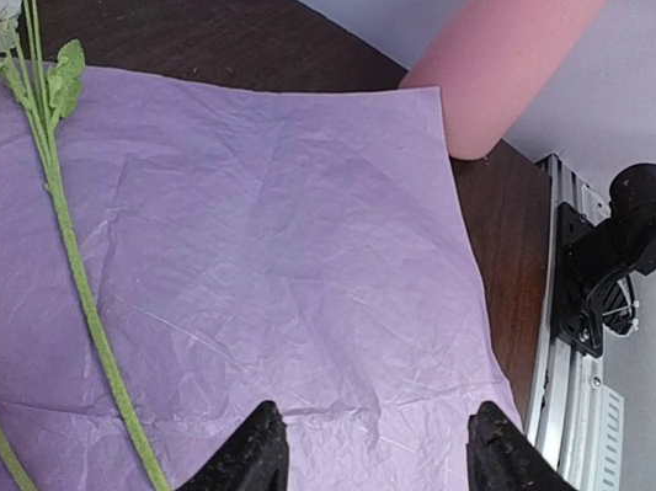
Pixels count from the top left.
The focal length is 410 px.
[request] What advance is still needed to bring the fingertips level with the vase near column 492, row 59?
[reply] 12 in forward.
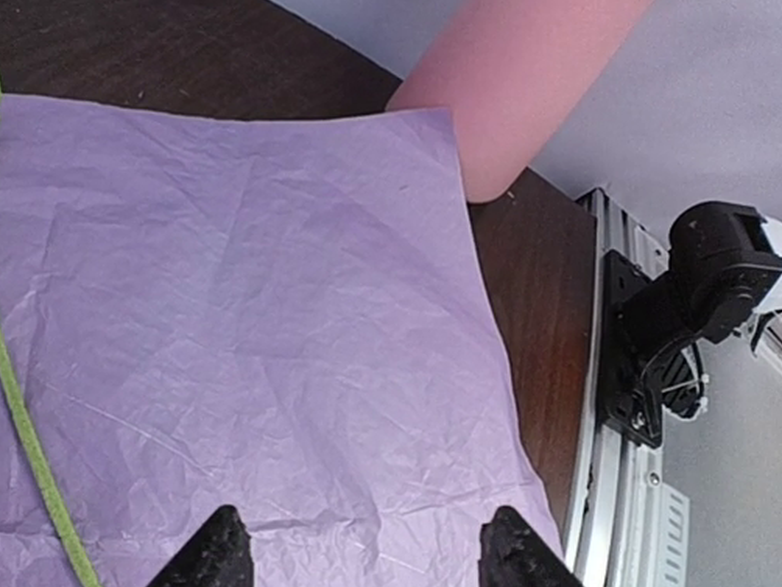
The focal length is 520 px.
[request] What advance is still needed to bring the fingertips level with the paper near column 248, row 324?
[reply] 6 in forward.
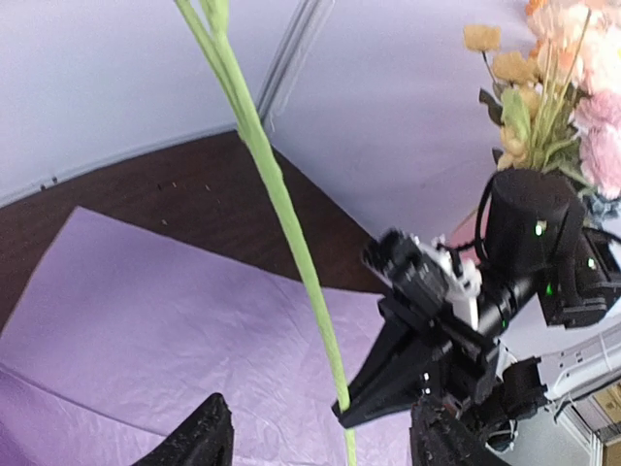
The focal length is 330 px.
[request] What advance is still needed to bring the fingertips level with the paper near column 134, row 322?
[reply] 8 in forward.
